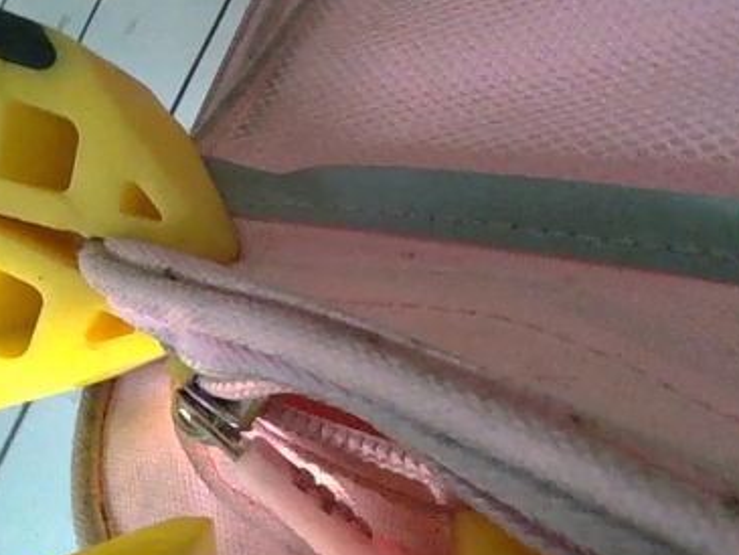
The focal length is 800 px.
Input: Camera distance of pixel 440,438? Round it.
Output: 8 centimeters
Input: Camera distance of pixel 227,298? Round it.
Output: 9 centimeters
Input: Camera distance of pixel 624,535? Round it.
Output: 7 centimeters
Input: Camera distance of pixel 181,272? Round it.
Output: 10 centimeters
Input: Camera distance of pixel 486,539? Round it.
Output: 8 centimeters
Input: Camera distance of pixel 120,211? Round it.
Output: 11 centimeters
